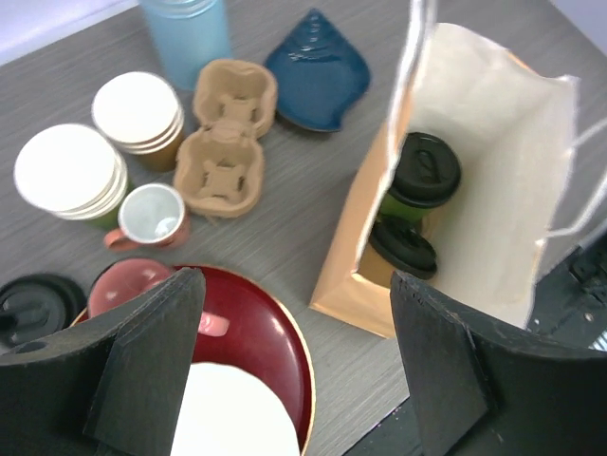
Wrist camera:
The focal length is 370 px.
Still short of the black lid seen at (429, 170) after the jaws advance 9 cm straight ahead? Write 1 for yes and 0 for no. 1
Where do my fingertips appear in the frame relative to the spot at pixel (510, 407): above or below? Above.
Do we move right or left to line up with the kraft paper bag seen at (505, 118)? Right.
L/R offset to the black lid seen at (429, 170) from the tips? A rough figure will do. Right by 13 cm.
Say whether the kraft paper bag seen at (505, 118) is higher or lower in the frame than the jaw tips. Higher.
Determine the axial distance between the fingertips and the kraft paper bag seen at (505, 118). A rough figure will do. 22 cm.
